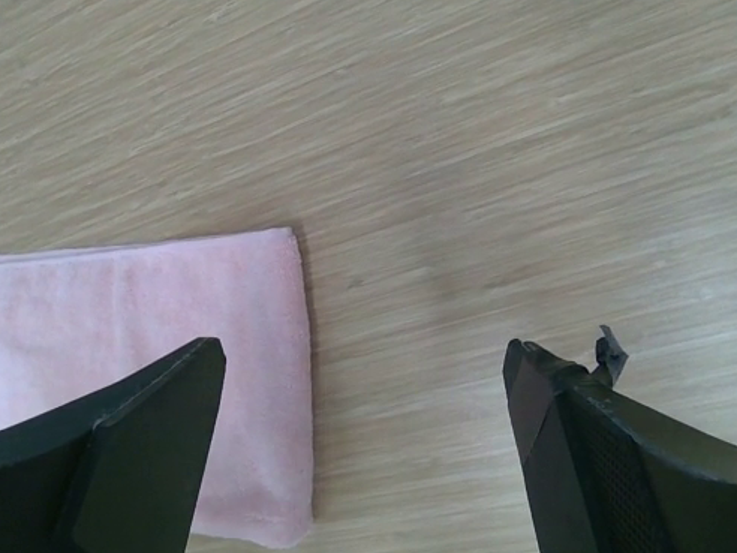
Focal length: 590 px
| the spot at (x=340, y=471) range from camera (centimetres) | 35.8 |
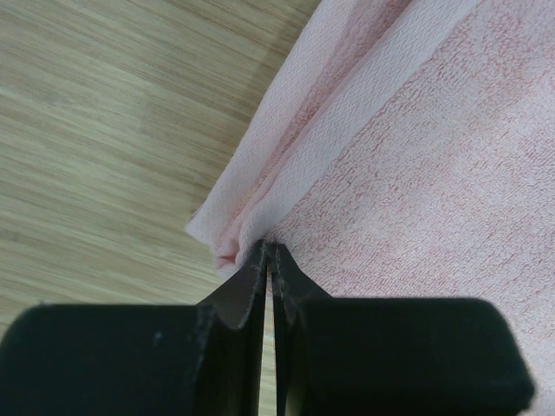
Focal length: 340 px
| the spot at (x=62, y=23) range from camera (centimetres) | 12.1 |
